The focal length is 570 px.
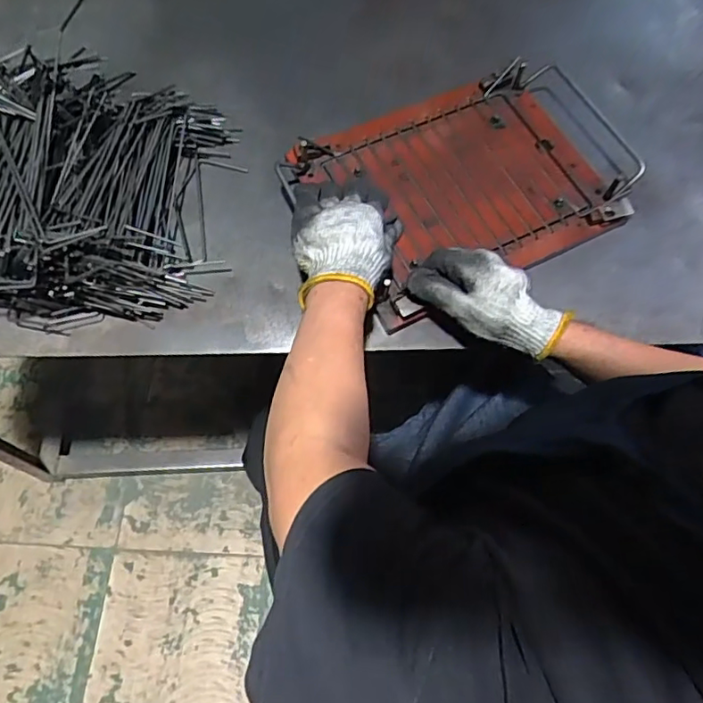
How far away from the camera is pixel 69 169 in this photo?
58.7 cm

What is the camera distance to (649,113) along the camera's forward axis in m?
0.697

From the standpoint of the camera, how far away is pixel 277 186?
0.620 metres

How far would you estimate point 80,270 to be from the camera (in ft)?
1.732

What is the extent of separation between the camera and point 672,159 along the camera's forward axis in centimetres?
67.1

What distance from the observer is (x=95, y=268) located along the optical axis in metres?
0.532

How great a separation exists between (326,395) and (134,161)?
1.296ft

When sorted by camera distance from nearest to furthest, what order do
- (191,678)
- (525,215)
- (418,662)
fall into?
(418,662)
(525,215)
(191,678)

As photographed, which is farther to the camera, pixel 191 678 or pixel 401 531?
pixel 191 678

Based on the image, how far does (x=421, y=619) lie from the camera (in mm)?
173

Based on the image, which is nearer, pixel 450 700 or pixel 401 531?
pixel 450 700

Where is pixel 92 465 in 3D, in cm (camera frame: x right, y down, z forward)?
(-52.6, 23.1, 115.0)

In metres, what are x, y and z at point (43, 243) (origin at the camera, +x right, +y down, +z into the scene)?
(-0.280, -0.098, 0.514)

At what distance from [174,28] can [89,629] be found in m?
1.068

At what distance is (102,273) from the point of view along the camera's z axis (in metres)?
0.535

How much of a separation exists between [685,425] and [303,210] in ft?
1.258

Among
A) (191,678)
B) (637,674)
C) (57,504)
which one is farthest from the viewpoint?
(57,504)

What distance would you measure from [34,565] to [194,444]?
377 millimetres

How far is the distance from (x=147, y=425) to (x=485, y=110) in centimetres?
99.6

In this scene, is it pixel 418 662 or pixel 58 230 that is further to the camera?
pixel 58 230

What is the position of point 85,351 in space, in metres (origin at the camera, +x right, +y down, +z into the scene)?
(-0.259, 0.000, 0.552)

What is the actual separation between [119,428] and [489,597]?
126.5 centimetres

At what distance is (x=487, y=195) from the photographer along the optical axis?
0.625 metres
